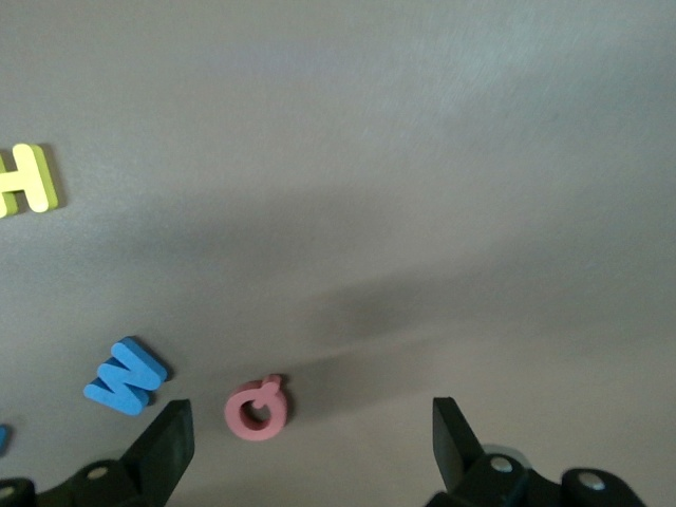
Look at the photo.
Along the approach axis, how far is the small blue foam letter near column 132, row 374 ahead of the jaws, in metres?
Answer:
0.052 m
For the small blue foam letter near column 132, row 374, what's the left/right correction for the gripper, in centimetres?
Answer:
9.9 cm to the left
